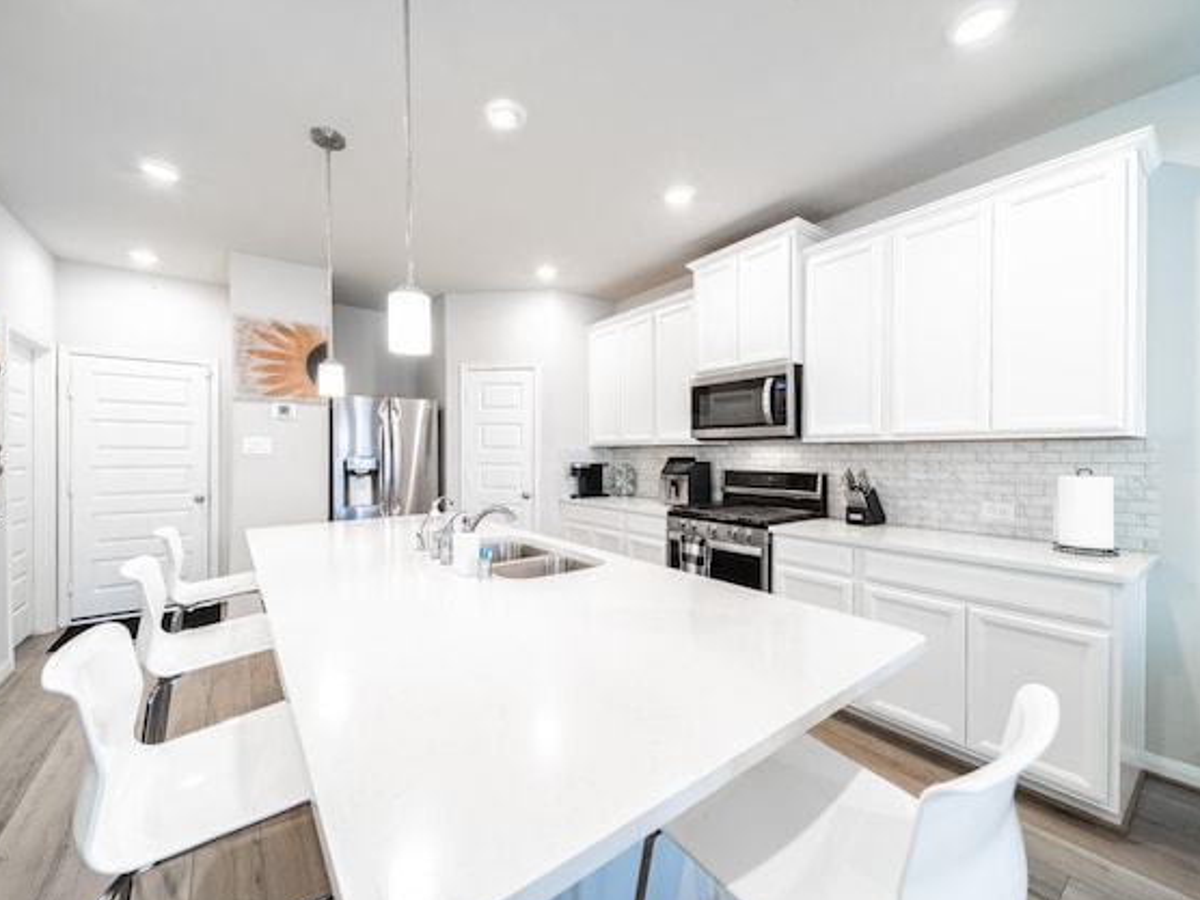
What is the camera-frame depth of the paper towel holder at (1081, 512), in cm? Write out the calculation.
Opposite edges: (1085, 468), (1085, 554)
Actual size parallel to the image plane ≈ 32.4 cm
Size in pixels = 554 − 468 = 86 px
Focal length ≈ 530 px
Depth = focal length × actual size / size in pixels = 530 × 32.4 / 86 = 199.7 cm
